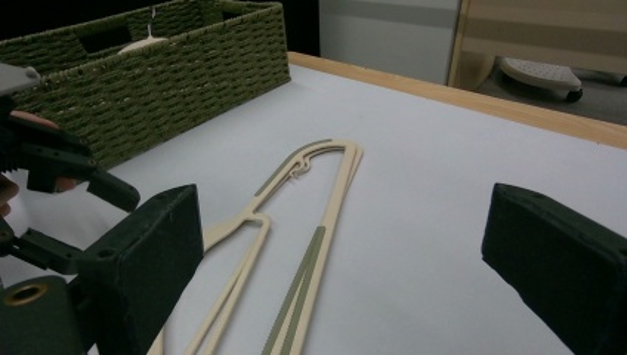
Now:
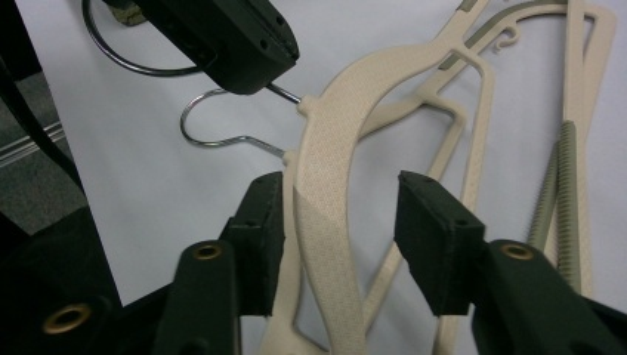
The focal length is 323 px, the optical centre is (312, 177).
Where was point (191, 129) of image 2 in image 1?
hidden
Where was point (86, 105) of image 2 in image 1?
hidden
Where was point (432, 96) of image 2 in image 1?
[250, 215]
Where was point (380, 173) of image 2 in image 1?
[214, 266]
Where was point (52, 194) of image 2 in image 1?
out of view
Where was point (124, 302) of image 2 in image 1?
out of view
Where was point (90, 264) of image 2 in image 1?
out of view
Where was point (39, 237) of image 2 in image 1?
out of view
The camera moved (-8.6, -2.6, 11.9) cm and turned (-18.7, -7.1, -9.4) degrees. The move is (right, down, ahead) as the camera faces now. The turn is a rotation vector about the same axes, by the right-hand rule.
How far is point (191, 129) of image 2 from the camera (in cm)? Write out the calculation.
Same point in image 1: hidden, so can't triangulate
Estimated depth ≈ 19.1 cm
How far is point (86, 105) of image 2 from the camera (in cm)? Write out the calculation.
Same point in image 1: hidden, so can't triangulate
Estimated depth ≈ 21.1 cm
